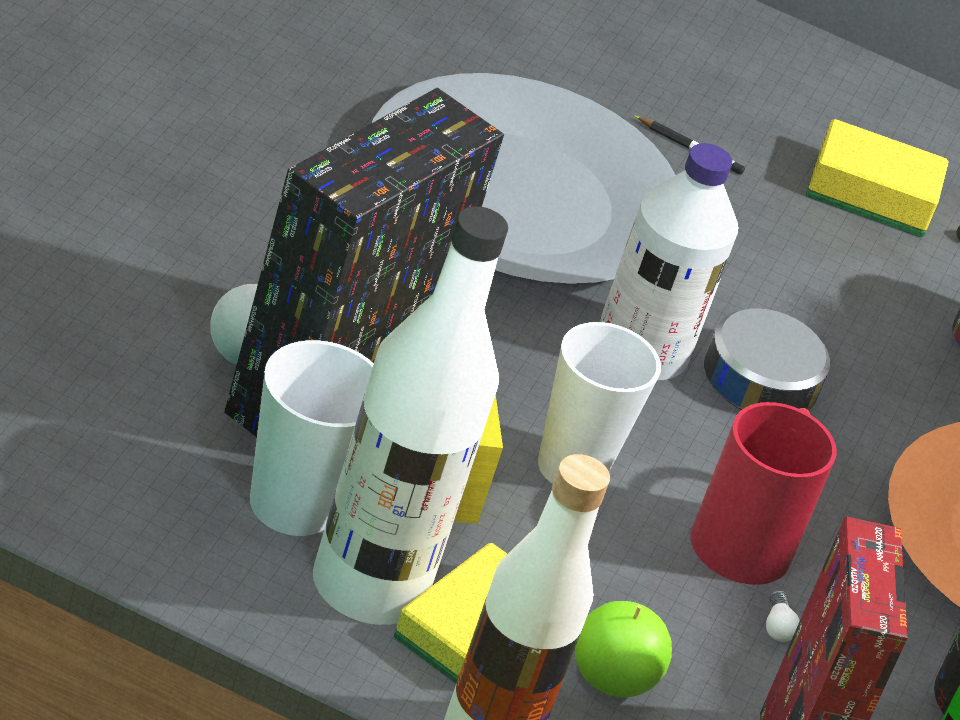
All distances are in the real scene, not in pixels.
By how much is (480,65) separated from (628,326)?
34.4cm

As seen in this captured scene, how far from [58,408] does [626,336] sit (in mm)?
378

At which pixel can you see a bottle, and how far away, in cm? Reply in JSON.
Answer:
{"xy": [535, 606], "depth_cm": 199.0}

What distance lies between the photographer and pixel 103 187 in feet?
7.922

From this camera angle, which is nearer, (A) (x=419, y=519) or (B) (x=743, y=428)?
(A) (x=419, y=519)

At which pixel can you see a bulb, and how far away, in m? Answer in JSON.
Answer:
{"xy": [781, 618], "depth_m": 2.220}

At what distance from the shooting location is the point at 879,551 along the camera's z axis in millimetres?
2048

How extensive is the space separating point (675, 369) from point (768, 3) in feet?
1.648

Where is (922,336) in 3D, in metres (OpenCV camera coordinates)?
(0.326, -0.017, 2.515)

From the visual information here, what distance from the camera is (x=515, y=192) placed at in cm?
251.9

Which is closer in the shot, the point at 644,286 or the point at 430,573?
the point at 430,573

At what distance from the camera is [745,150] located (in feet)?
8.652

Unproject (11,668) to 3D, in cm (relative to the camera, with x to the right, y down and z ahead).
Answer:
(-45.6, 30.0, 332.6)

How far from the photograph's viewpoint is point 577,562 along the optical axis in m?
1.985

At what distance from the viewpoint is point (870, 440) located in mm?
2410

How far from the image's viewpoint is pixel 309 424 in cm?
212.0

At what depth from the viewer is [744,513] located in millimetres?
2231

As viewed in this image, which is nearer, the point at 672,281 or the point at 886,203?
the point at 672,281

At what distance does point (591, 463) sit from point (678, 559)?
12.62 inches
